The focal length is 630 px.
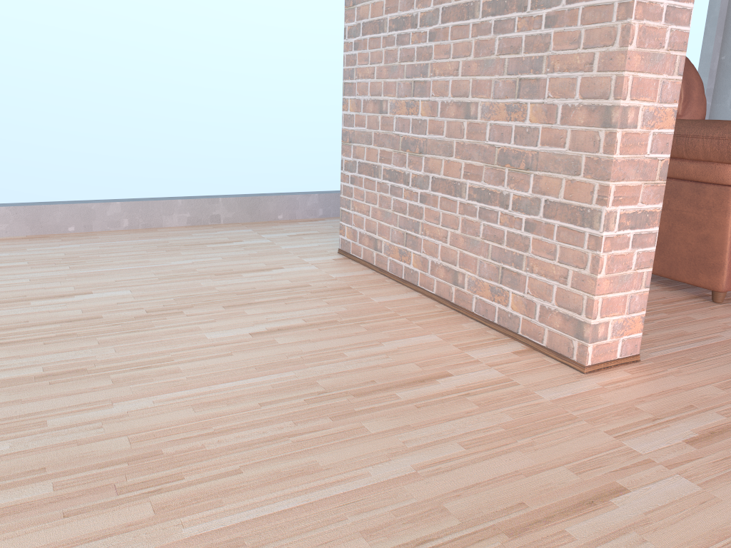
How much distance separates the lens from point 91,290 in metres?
2.14

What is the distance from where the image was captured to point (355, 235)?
263 cm

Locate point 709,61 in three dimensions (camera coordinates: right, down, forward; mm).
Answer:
(2655, -1640, 4890)

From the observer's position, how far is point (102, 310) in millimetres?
1941

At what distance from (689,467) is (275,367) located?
92 centimetres

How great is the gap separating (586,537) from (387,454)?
1.24 ft

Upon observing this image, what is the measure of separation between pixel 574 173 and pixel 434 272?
0.69 meters

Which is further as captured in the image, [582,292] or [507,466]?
[582,292]

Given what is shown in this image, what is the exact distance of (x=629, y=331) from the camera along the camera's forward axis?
1647 millimetres

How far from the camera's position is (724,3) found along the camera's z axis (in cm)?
479

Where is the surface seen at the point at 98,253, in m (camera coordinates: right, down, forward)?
(-1.11, -0.08, 2.63)

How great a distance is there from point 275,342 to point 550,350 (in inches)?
29.3

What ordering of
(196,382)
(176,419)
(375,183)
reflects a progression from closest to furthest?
1. (176,419)
2. (196,382)
3. (375,183)

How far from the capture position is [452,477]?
3.72ft

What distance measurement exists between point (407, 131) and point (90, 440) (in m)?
1.46

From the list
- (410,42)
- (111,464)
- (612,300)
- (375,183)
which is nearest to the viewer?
(111,464)

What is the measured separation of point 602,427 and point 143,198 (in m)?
2.56

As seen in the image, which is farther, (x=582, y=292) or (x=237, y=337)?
(x=237, y=337)

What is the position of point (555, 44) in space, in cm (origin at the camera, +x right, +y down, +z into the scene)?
(48, -57, 158)

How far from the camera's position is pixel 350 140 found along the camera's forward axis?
8.51 feet

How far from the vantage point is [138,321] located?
186 cm

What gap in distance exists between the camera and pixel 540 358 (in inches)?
66.4

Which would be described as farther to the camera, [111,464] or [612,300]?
[612,300]
